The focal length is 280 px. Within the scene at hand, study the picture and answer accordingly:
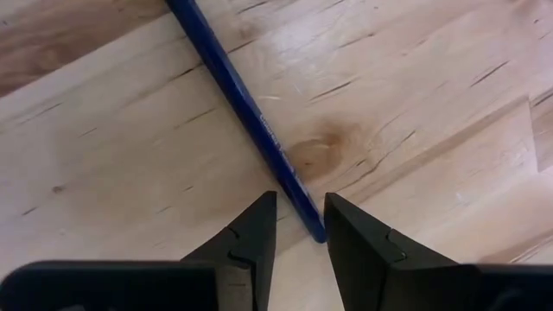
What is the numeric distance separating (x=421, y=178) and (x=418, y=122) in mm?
25

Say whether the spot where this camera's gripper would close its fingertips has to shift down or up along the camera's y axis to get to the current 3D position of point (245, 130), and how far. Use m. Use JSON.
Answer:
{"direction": "up", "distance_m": 0.029}

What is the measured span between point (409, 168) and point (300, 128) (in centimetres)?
5.2

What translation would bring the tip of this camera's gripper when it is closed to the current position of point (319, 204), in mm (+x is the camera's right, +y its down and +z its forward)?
(6, 0, 3)

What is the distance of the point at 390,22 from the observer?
3.88 inches

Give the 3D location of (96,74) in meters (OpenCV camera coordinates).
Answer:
(-0.055, -0.025, 0.084)

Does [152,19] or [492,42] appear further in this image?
[492,42]

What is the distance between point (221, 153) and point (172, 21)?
4.4cm

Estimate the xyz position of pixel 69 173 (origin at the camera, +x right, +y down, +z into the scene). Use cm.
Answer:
(-6.8, 0.5, 9.0)

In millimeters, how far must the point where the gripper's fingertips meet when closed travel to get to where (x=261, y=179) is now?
21

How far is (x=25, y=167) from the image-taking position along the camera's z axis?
86mm

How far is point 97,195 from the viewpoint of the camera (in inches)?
3.68

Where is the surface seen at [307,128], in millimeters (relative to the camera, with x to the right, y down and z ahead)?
(11, -11, 103)

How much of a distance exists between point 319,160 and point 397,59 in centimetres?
4.7

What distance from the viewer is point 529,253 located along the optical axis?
5.94 inches

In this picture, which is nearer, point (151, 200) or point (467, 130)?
point (151, 200)

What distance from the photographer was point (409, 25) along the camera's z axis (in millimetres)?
100

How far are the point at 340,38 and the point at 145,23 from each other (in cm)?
6.3

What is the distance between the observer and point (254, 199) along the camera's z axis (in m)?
0.11

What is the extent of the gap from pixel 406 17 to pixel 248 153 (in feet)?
0.24

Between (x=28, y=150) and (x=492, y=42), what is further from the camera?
(x=492, y=42)

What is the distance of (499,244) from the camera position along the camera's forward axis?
0.471 ft

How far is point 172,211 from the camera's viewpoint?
10.1 cm

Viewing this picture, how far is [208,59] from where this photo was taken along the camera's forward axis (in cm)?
8.8

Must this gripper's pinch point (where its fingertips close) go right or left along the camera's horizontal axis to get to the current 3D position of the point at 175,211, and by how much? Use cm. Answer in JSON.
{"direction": "left", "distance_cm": 4.7}
